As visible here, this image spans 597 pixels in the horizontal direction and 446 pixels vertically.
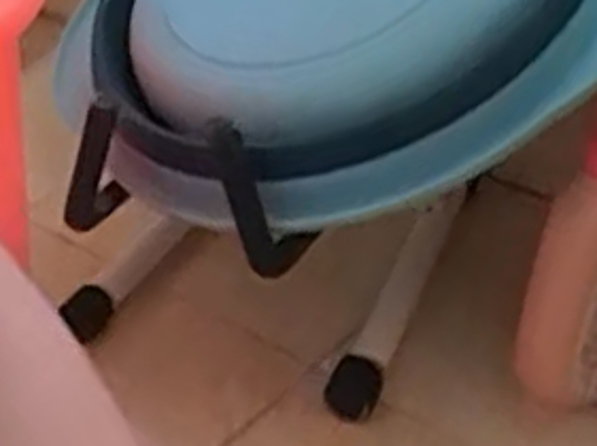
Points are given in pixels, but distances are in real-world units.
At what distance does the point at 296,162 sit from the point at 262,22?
5.14 inches

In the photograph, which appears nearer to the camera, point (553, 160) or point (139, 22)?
point (139, 22)

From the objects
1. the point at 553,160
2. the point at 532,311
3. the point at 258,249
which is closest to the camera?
the point at 258,249

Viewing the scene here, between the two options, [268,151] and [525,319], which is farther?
[525,319]

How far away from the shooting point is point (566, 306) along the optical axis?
731mm

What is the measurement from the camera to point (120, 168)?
746 millimetres

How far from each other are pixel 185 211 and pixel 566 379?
24.9 cm

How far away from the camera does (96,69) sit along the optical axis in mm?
787

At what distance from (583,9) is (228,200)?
227 millimetres

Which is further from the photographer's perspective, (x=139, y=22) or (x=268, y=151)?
(x=139, y=22)

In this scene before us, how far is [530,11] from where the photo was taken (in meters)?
0.72

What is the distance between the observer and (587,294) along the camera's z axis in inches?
28.38

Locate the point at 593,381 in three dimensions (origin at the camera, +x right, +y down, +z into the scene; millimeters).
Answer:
(176, 94, 758)

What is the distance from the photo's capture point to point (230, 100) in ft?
2.30

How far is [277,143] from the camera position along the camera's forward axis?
0.69 metres

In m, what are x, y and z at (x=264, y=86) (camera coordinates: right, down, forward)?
(-0.020, -0.082, 0.720)

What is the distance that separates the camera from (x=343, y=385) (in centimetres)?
77.0

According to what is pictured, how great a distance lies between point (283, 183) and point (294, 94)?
7.5 cm

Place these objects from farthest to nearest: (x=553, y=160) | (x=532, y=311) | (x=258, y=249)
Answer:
(x=553, y=160)
(x=532, y=311)
(x=258, y=249)

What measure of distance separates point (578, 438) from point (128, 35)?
37.4 centimetres

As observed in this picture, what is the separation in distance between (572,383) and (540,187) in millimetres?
250

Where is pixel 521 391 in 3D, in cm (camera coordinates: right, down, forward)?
(13.7, 10.4, 77.8)

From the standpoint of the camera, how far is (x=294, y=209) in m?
0.66
